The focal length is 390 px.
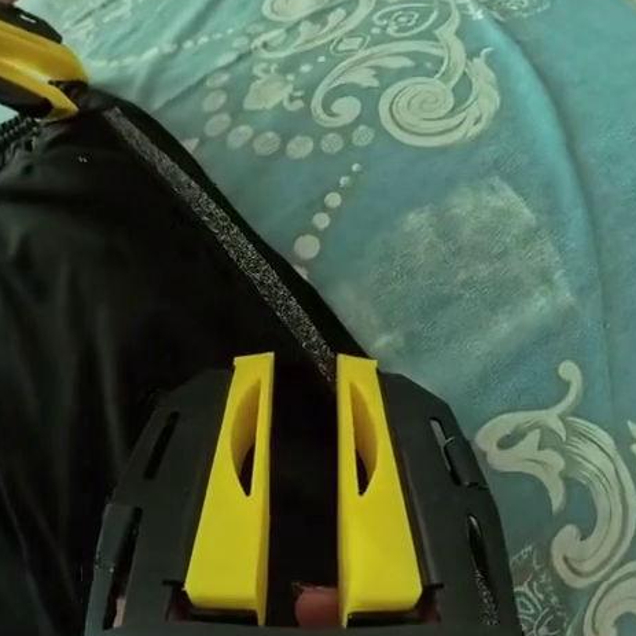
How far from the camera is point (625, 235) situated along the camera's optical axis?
0.827 feet

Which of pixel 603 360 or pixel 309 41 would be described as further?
pixel 309 41

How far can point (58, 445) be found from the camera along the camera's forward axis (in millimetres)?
245

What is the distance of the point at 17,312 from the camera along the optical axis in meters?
0.284

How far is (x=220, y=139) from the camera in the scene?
1.031ft

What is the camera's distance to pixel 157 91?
347 millimetres

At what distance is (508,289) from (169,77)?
37.5 cm

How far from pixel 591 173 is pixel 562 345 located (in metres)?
0.154

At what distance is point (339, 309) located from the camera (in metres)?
0.260

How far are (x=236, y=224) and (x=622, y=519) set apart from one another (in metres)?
0.354

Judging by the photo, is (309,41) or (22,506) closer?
(22,506)

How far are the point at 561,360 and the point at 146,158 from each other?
1.194 feet

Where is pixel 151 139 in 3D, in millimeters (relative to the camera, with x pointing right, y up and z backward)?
(-147, 166, -319)

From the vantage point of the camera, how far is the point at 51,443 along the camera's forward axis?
24.6 cm

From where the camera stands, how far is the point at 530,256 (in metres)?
0.254

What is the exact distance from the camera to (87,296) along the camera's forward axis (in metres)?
0.278

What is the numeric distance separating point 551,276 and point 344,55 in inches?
10.50

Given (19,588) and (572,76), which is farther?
(572,76)

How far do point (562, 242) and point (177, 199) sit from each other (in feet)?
0.971

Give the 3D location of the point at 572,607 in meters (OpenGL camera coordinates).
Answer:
(0.181, -0.189, -0.184)

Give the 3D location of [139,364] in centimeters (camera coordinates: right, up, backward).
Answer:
(-12.8, -3.0, -25.9)
